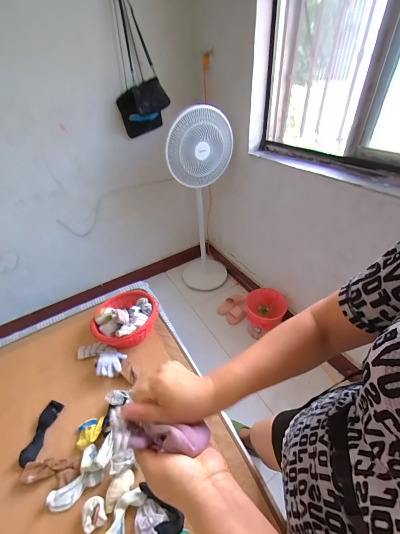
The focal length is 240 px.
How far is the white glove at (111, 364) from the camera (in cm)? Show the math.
Opposite edges: (97, 358), (126, 358)
Actual size ≈ 10.9 cm
Size in pixels = 126 - 97 = 29 px
Depth = focal length · actual size / size in pixels = 240 · 10.9 / 29 = 90.2 cm
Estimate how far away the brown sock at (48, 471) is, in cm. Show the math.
Opposite edges: (23, 469), (77, 475)
Actual size ≈ 16.0 cm
Size in pixels = √((77 - 23)² + (475 - 469)²) = 54 px
Depth = focal length · actual size / size in pixels = 240 · 16.0 / 54 = 71.1 cm
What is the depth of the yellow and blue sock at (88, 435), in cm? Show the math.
Opposite edges: (104, 416), (80, 450)
Actual size ≈ 13.5 cm
Size in pixels = √((104 - 80)² + (450 - 416)²) = 42 px
Depth = focal length · actual size / size in pixels = 240 · 13.5 / 42 = 77.1 cm
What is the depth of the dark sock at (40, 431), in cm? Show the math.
Opposite edges: (57, 401), (21, 468)
Actual size ≈ 24.7 cm
Size in pixels = √((57 - 21)² + (468 - 401)²) = 76 px
Depth = focal length · actual size / size in pixels = 240 · 24.7 / 76 = 78.0 cm
